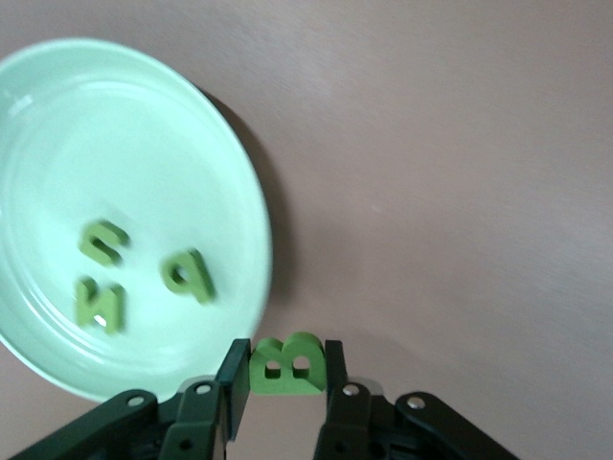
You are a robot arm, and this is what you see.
The depth of the surface at (532,441) is 20 centimeters.
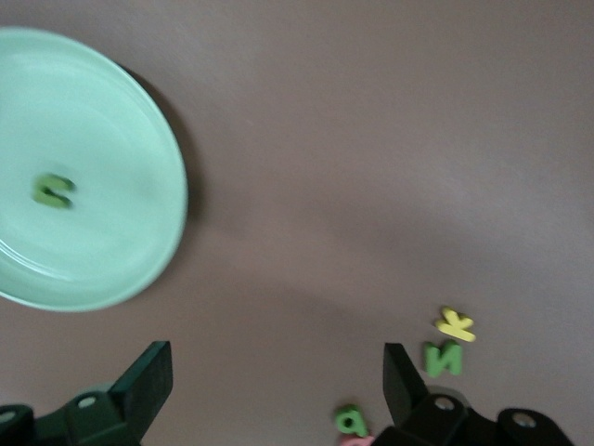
The depth of the surface at (369,32) is 26 centimeters.
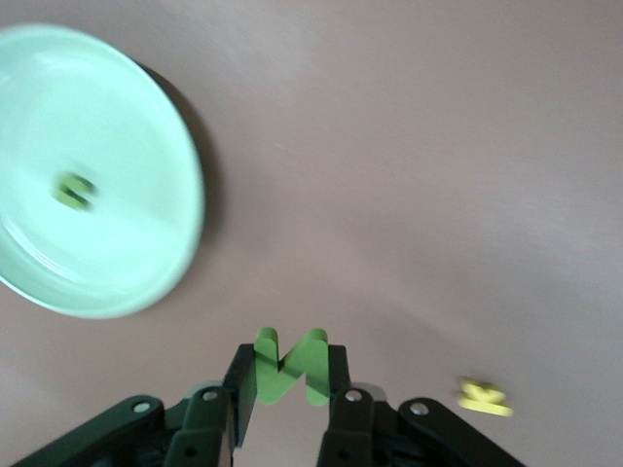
The depth of the surface at (386,118) is 25 centimeters.
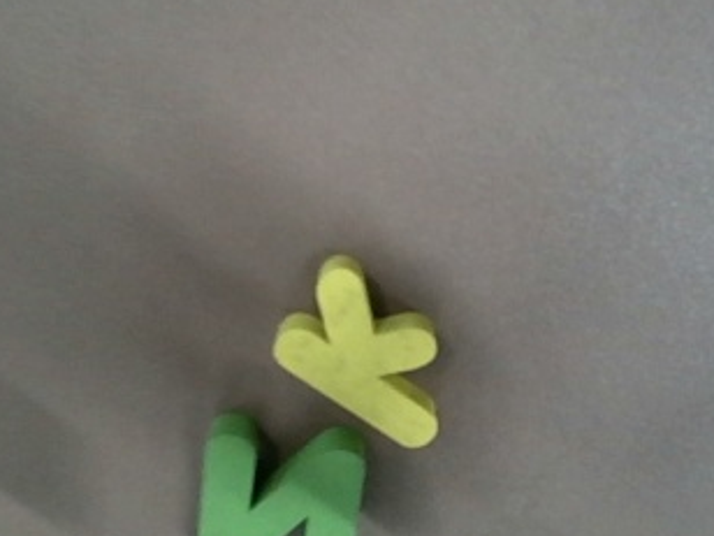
The depth of the surface at (3,365) is 17 centimeters.
